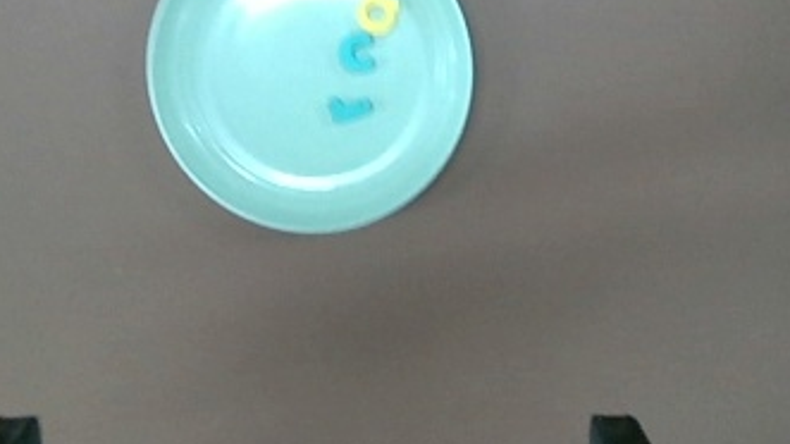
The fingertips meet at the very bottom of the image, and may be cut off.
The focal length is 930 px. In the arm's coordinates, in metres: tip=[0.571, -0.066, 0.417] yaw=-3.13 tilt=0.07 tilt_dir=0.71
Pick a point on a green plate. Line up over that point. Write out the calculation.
Green plate: at (309, 41)
Spot straight below the gripper: (399, 95)
Gap right in the image ≈ -0.056 m
Gap up in the image ≈ 0.034 m
Image right, in the arm's axes = (cos(yaw), sin(yaw)) = (cos(-3.13), sin(-3.13)) = (-1.000, -0.012)
Image up, in the arm's axes = (-sin(yaw), cos(yaw)) = (0.012, -1.000)
Move = gap right * image right + gap up * image up = -0.056 * (-1.000, -0.012) + 0.034 * (0.012, -1.000) = (0.056, -0.033) m
New position = tip + move = (0.571, -0.066) + (0.056, -0.033) = (0.627, -0.099) m
Length of the move = sqrt(0.056^2 + (-0.033)^2) = 0.065 m
Lined up before the move (within 0.02 m)? 0.065 >= 0.02, so no
